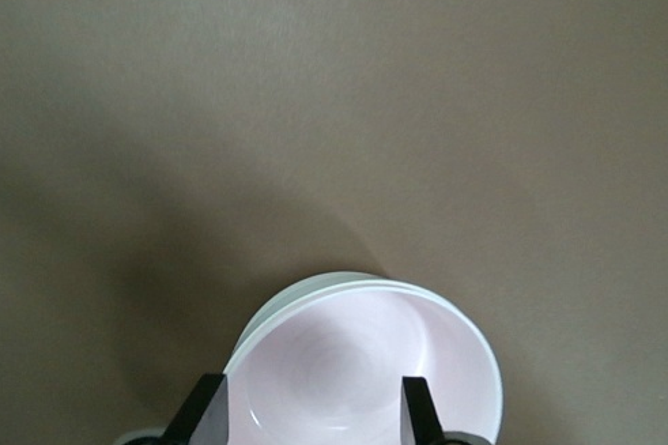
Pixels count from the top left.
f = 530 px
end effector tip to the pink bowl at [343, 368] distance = 8.0 cm.
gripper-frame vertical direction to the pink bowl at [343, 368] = Down.
